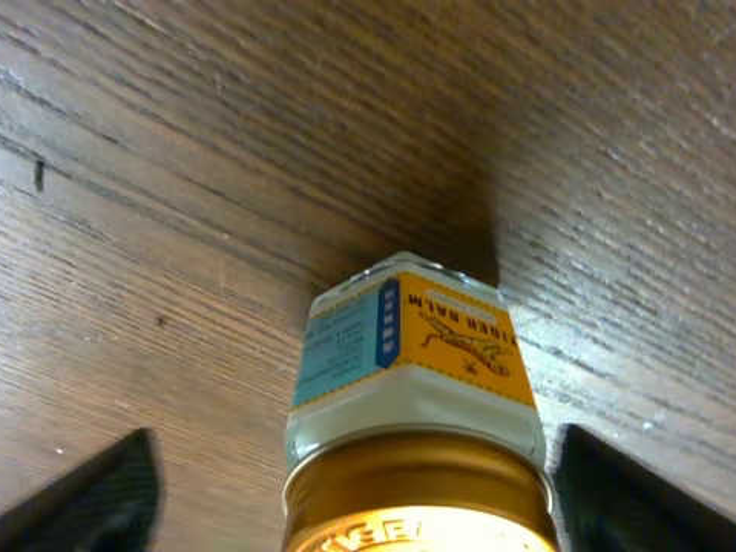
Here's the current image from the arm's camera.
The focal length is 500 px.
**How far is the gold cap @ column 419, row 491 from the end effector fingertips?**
About 3.7 centimeters

